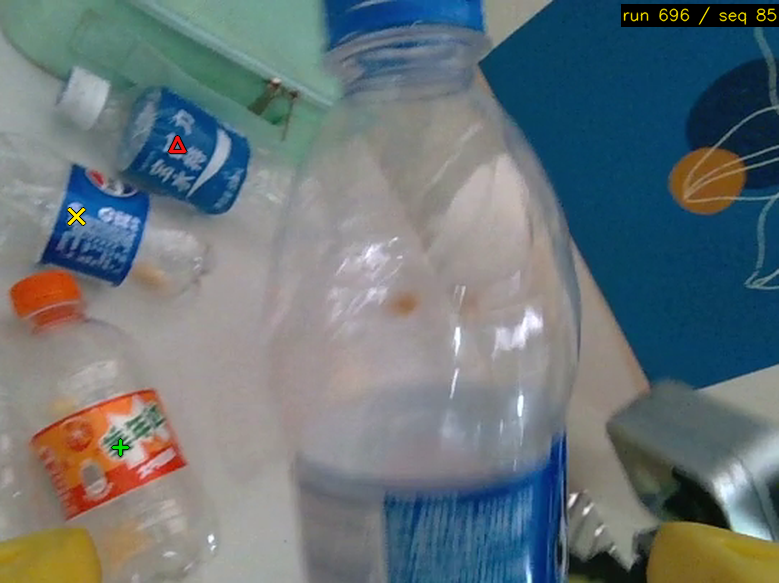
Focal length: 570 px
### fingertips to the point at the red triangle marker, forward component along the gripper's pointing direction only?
Looking down the gripper's axis, the fingertips are behind the point at the red triangle marker by 0.299 m.

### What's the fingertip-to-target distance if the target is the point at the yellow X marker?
Measured from the fingertips, the point at the yellow X marker is 0.258 m away.

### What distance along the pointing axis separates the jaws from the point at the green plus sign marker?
Counting only the direction the gripper points, the point at the green plus sign marker is ahead of the jaw tips by 0.136 m.

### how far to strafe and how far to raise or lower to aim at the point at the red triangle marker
The end effector points straight at the point at the red triangle marker after shifting 0.119 m left and 0.032 m up.

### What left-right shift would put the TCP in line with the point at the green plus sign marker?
In the left-right direction, the point at the green plus sign marker is displaced from the claw by 0.111 m left.

